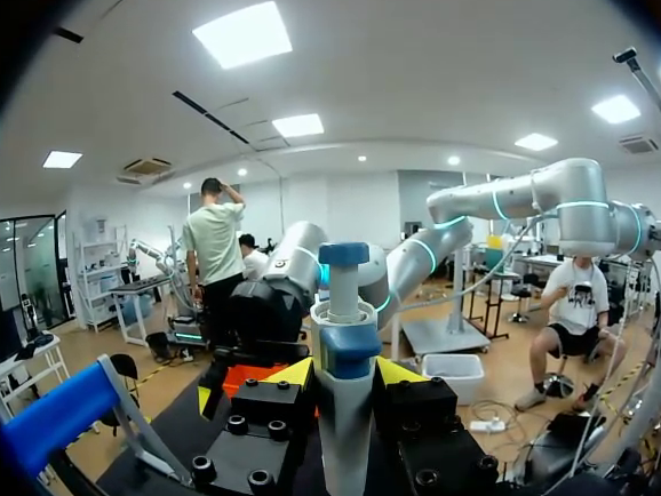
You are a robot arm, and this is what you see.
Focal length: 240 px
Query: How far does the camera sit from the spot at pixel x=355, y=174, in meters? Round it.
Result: Estimated at 5.25 meters.
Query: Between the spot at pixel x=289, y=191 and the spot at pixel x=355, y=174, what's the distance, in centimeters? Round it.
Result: 149 centimeters or so.
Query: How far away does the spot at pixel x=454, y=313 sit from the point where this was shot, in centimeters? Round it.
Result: Close to 220 centimeters.
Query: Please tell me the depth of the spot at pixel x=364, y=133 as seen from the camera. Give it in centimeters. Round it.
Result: The camera is 335 centimeters from the spot at pixel x=364, y=133.
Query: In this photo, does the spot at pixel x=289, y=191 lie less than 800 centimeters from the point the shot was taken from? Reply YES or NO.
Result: YES
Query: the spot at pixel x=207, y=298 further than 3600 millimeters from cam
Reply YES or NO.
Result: NO
